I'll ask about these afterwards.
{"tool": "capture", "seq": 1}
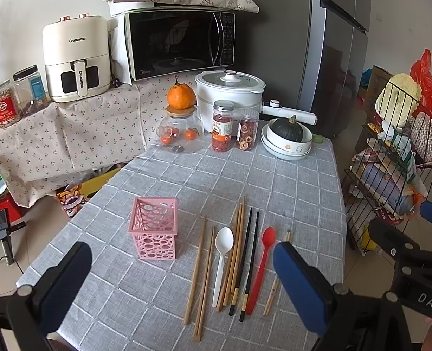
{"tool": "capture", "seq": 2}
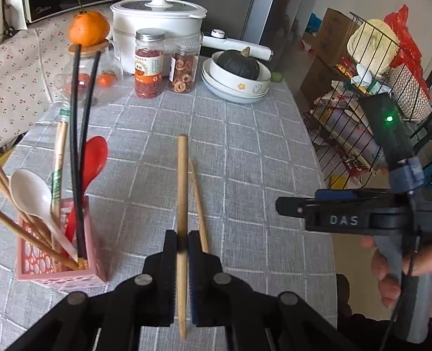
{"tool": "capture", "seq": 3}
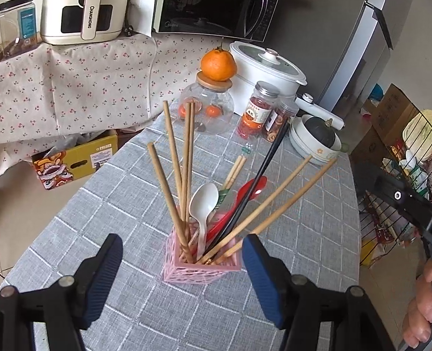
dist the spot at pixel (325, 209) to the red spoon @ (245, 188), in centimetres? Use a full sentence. The real-world distance between the spot at pixel (325, 209) and the red spoon @ (245, 188) is approximately 33.5 cm.
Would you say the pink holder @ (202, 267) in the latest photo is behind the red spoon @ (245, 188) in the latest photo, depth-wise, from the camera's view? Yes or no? No
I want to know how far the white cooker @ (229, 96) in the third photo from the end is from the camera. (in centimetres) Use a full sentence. The camera sees the white cooker @ (229, 96) in the third photo from the end at a depth of 60.9 cm.
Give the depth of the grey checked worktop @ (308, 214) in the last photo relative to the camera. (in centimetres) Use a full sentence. From where the picture was taken, the grey checked worktop @ (308, 214) in the last photo is about 45.2 cm away.
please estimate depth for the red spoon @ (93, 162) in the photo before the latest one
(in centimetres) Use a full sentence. In camera coordinates, the red spoon @ (93, 162) in the photo before the latest one has a depth of 15.9 cm.
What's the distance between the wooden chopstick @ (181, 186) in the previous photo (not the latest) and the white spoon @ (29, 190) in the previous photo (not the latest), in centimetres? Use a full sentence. The direct distance between the wooden chopstick @ (181, 186) in the previous photo (not the latest) and the white spoon @ (29, 190) in the previous photo (not the latest) works out to 13.4 cm.
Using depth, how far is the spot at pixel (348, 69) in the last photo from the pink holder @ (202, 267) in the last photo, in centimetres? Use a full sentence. Measured point to point, the spot at pixel (348, 69) in the last photo and the pink holder @ (202, 267) in the last photo are 85.6 cm apart.
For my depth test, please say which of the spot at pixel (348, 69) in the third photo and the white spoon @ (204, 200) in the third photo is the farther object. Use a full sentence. From the camera's viewpoint, the farther of the spot at pixel (348, 69) in the third photo and the white spoon @ (204, 200) in the third photo is the spot at pixel (348, 69) in the third photo.
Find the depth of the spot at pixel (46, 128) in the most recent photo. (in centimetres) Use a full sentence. Measured from the camera, the spot at pixel (46, 128) in the most recent photo is 43.8 cm away.
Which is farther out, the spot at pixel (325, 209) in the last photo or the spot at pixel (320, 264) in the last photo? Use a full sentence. Out of the spot at pixel (325, 209) in the last photo and the spot at pixel (320, 264) in the last photo, the one further from the camera is the spot at pixel (325, 209) in the last photo.
